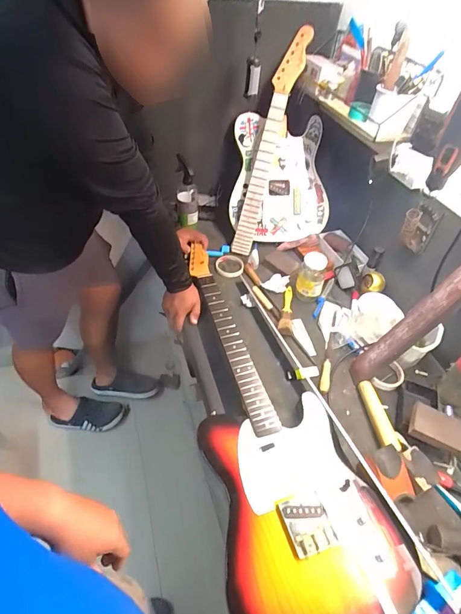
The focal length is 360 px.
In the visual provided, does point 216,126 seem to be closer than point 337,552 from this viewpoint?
No

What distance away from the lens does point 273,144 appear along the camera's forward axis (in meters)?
1.118

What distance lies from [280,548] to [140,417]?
110.2cm

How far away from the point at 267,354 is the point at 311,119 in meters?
0.740

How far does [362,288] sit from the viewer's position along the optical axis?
41.38 inches

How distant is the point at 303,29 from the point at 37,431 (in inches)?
67.08

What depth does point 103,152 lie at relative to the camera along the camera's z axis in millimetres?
685

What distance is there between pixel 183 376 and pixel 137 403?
0.830 feet

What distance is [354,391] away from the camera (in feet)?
2.781

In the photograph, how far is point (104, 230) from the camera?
3.836ft

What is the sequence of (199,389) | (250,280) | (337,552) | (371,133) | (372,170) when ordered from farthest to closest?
(199,389) → (250,280) → (372,170) → (371,133) → (337,552)

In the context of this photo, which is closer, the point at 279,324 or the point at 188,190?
the point at 279,324

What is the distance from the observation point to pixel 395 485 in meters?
0.682

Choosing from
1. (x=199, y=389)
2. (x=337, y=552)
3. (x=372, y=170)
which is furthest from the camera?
(x=199, y=389)

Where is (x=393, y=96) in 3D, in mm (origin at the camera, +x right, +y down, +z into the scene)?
(361, -466, 806)

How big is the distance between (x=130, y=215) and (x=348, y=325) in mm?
617

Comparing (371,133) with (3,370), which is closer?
(371,133)

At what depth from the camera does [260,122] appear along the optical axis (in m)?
1.128

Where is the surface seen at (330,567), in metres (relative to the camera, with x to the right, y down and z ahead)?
(0.157, 0.411, 0.573)

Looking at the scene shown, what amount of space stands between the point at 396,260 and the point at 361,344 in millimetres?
264

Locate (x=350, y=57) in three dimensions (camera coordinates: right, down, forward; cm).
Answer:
(32.8, -68.4, 99.9)

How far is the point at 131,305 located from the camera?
1.513 metres

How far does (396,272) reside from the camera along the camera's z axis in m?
1.008
